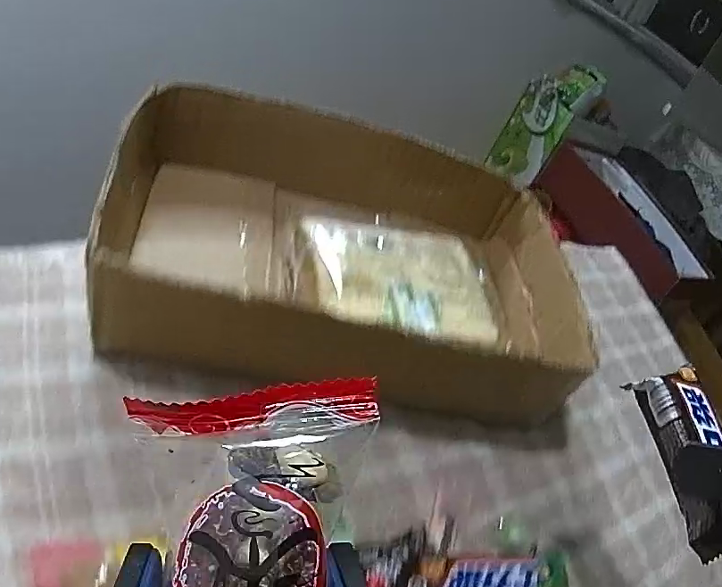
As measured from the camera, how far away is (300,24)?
2.178 ft

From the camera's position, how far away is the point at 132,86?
2.037 feet

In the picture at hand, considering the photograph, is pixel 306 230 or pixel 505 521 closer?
pixel 505 521

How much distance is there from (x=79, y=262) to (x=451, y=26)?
69.1cm

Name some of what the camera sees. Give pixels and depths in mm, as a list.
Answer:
- plain brown box (324, 343): 233 mm

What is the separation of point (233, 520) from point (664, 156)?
1387 millimetres

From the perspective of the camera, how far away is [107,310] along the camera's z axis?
0.21 metres

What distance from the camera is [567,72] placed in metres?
0.90

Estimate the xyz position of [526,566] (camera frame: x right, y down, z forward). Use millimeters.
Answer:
(81, 117, 220)

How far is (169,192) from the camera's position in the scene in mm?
321

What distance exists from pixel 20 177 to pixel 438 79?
0.63m

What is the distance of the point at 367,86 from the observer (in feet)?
2.58

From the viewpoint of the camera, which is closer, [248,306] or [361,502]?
[248,306]

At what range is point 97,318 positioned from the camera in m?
0.21

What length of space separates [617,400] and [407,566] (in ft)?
0.78

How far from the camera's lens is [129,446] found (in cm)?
21.0

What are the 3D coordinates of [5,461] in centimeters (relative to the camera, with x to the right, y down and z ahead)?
(-14.3, 6.4, 18.1)

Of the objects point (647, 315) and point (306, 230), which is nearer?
point (306, 230)
